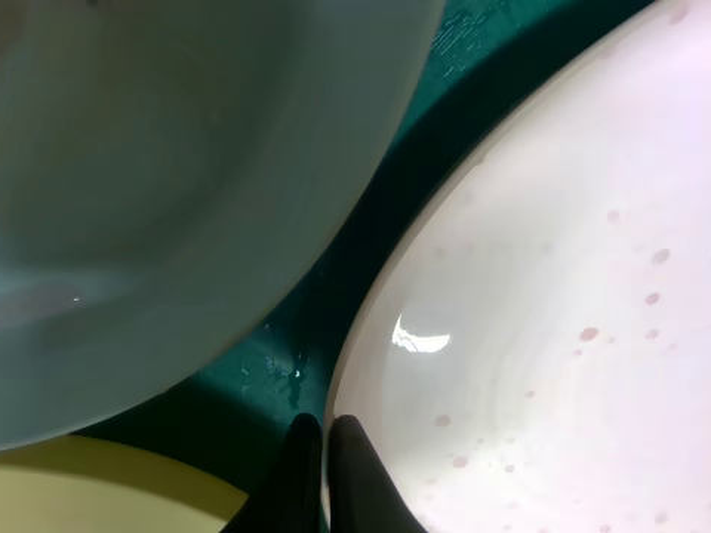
Estimate how far from the lens the spot at pixel 461,470 is. Answer: That's 118 millimeters.
the spot at pixel 203,116 or the spot at pixel 405,421 nearer to camera Answer: The spot at pixel 203,116, it seems.
What distance is the spot at pixel 291,43 from the camera at? Answer: It's 75 millimeters away.
I want to know how far the spot at pixel 99,434 is from the camera. Answer: Close to 110 millimeters.
Find the depth of the spot at pixel 221,258. Answer: It's 82 millimeters away.
If I'm looking through this camera, how far away is the spot at pixel 156,144? Answer: 81 millimeters from the camera.
I'm wondering how far the spot at pixel 291,43 is from the spot at pixel 405,421. Answer: About 81 millimeters.
